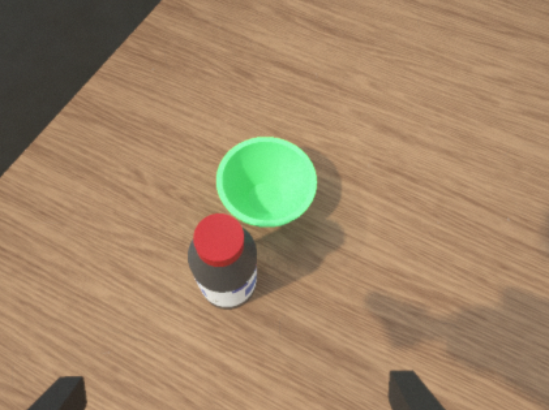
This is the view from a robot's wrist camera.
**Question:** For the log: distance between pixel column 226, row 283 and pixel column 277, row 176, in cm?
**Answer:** 14.5 centimeters

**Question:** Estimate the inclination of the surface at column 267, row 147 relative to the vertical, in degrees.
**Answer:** 21 deg

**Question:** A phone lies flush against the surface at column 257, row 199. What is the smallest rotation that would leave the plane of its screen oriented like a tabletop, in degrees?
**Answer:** 1 deg

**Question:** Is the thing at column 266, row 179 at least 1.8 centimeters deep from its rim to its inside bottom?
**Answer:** yes

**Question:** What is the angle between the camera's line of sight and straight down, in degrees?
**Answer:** 24 deg

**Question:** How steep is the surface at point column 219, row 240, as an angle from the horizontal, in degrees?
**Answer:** 0 deg

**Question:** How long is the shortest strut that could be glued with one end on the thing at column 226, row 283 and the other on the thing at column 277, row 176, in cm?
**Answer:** 1.8 centimeters

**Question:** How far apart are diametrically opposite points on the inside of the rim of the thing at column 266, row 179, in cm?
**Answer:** 7.5 centimeters

